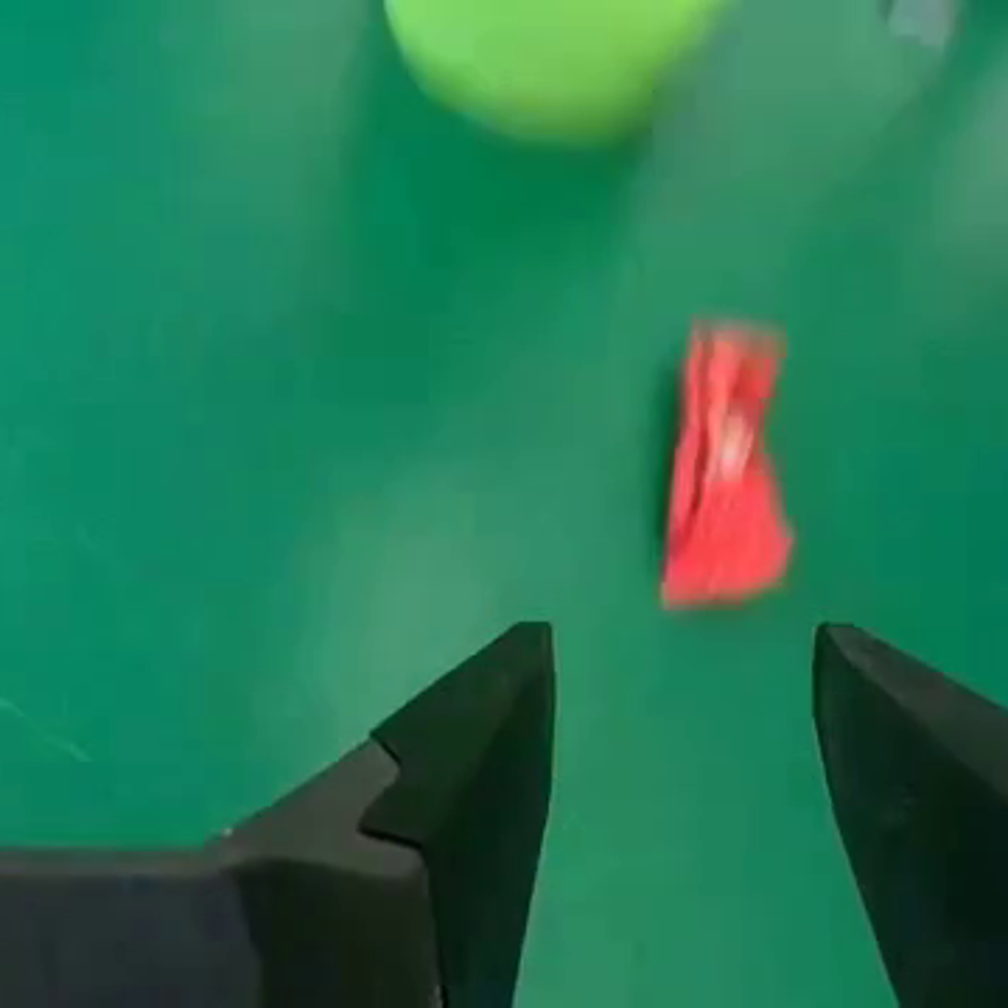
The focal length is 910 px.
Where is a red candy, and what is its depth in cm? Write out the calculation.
Pixel: (723, 505)
Endpoints: (672, 463), (772, 473)
Span in the image = sqrt((772 - 672)^2 + (473 - 463)^2) = 100 px
Real span: about 3.2 cm
Depth = focal length * real span / span in the image = 910 * 3.2 / 100 = 29.1 cm
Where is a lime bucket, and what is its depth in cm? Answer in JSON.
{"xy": [547, 46], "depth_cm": 27.9}
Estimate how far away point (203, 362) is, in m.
0.263
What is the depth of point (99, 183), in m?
0.273
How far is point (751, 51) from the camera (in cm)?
38.5
